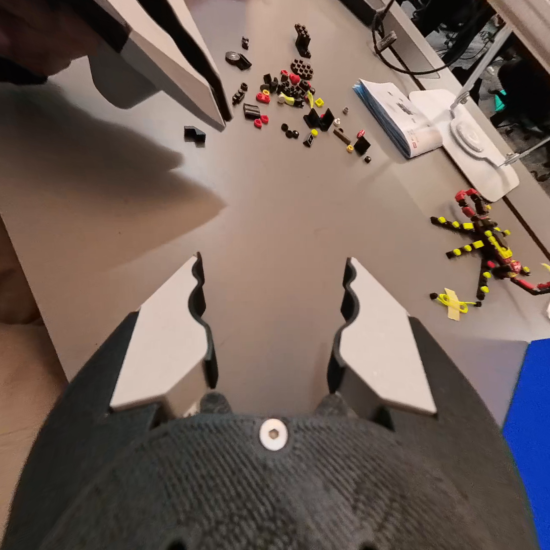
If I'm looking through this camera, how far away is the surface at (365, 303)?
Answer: From the look of it, the surface at (365, 303) is 3.6 inches from the camera.
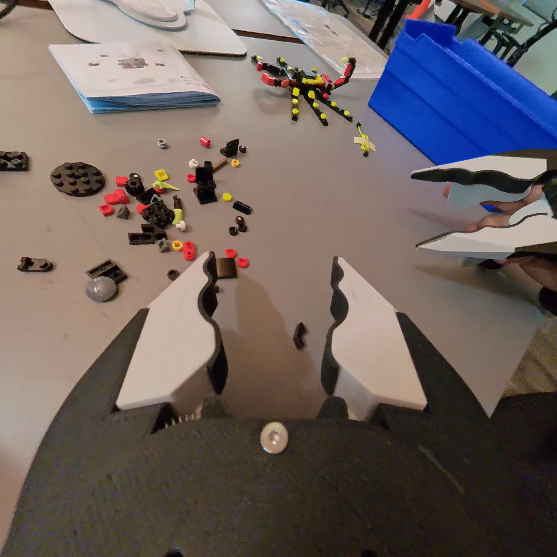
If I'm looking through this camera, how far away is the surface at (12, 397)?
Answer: From the look of it, the surface at (12, 397) is 4.5 inches from the camera.
